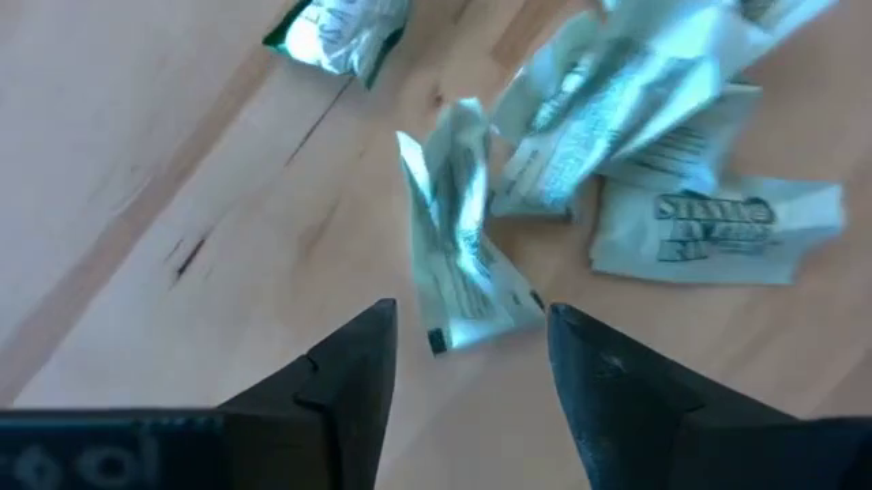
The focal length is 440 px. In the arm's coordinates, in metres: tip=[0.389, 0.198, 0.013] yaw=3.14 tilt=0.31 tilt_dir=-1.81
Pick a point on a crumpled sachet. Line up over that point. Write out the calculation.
Crumpled sachet: at (457, 245)
Spot straight below the gripper: (478, 323)
Offset right in the picture ≈ -0.006 m
Offset up in the picture ≈ 0.020 m
Picture right, in the arm's axes = (cos(yaw), sin(yaw)) = (cos(3.14), sin(3.14)) = (-1.000, 0.002)
Picture up, in the arm's axes = (-sin(yaw), cos(yaw)) = (-0.002, -1.000)
Move = offset right * picture right + offset up * picture up = -0.006 * (-1.000, 0.002) + 0.020 * (-0.002, -1.000) = (0.006, -0.020) m
Target = tip + move = (0.389, 0.198) + (0.006, -0.020) = (0.395, 0.178) m
Distance to move = sqrt(0.006^2 + (-0.020)^2) = 0.021 m
Already lined up (within 0.02 m)? 0.021 >= 0.02, so no
